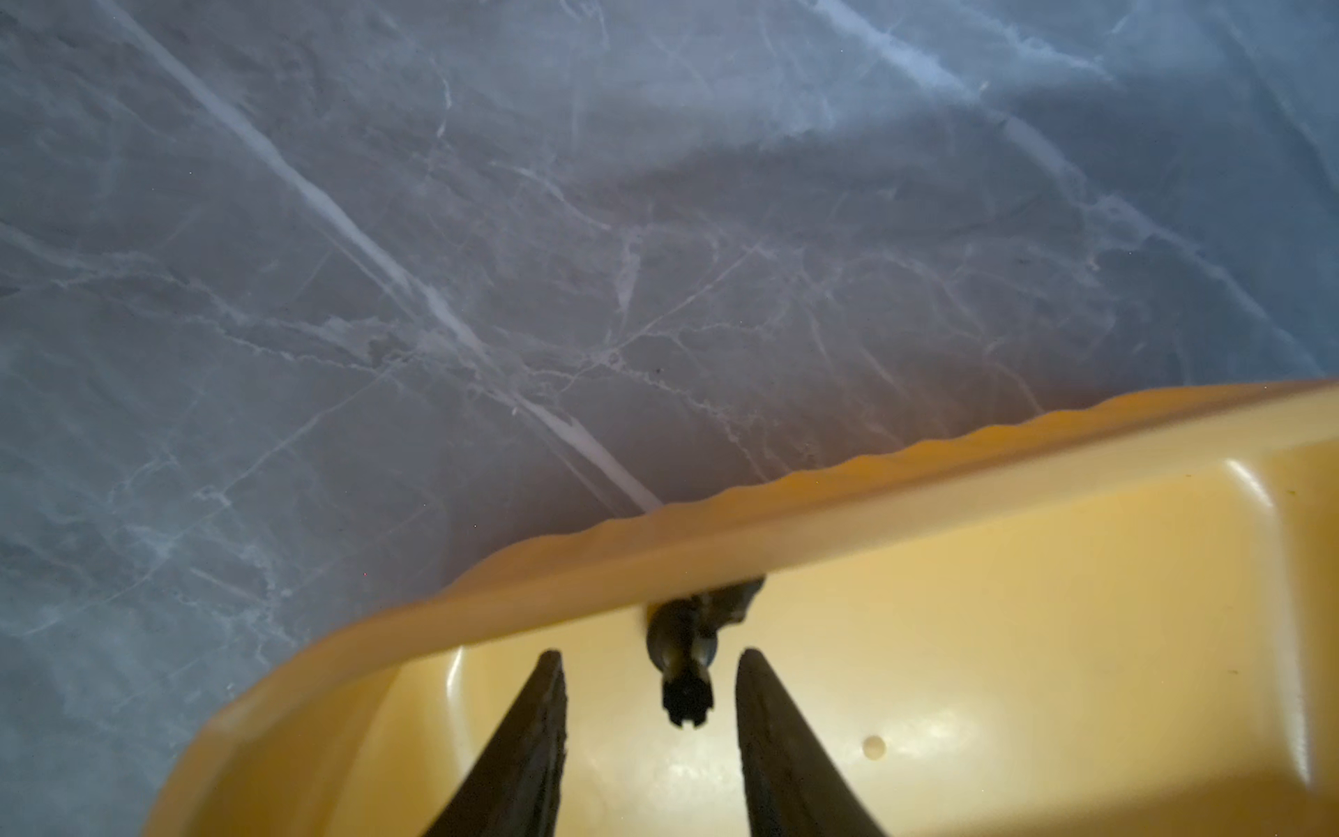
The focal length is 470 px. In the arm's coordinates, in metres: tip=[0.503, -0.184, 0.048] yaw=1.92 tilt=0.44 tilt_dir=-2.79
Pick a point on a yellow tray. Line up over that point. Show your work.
Yellow tray: pixel (1043, 623)
Going straight down, the gripper lands at: (651, 649)
Offset right in the picture ≈ 0.101 m
Offset up in the picture ≈ -0.002 m
Picture right, in the arm's axes = (cos(yaw), sin(yaw)) = (cos(1.92), sin(1.92)) = (-0.342, 0.940)
Picture up, in the arm's axes = (-sin(yaw), cos(yaw)) = (-0.940, -0.342)
Move = offset right × picture right + offset up × picture up = 0.101 × (-0.342, 0.940) + (-0.002) × (-0.940, -0.342) = (-0.033, 0.096) m
Target = tip + move = (0.503, -0.184) + (-0.033, 0.096) = (0.470, -0.088) m
Distance to move = √((-0.033)² + 0.096²) = 0.102 m
Lined up to begin with (within 0.02 m)? 0.102 ≥ 0.02, so no
